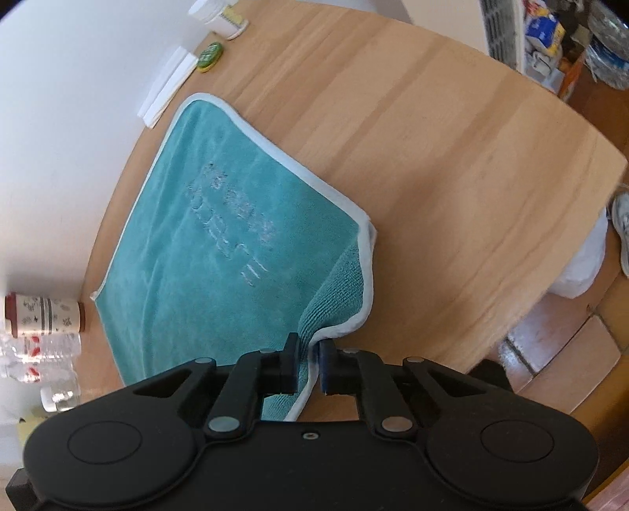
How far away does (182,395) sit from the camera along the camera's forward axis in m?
0.07

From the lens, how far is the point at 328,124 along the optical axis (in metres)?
0.19

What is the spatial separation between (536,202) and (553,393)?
0.86m

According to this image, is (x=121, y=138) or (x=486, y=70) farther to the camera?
(x=121, y=138)

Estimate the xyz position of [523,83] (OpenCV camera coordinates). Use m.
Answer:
(0.129, -0.118, 0.118)

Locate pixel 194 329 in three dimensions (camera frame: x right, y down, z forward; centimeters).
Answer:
(-10.8, 5.1, 23.8)

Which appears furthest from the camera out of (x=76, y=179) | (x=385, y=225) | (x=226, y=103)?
(x=76, y=179)

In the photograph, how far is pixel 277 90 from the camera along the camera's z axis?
22.0 centimetres

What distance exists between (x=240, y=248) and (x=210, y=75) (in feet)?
0.81

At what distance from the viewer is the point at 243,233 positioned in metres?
0.22

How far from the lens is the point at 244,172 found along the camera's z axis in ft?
0.73

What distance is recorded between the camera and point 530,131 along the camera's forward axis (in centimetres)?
11.8

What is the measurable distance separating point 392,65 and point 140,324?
14.09 inches

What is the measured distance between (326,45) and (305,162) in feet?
0.40

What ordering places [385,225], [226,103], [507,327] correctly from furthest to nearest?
[226,103] > [385,225] > [507,327]

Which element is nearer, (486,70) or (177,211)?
(486,70)

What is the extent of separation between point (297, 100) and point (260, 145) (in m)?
0.05

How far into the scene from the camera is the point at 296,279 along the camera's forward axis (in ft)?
0.61

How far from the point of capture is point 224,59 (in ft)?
0.89

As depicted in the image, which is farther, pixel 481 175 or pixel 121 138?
pixel 121 138

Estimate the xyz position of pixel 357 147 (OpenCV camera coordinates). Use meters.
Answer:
(0.027, -0.081, 0.177)

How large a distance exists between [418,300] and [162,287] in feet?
0.81

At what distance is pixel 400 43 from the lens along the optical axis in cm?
16.4
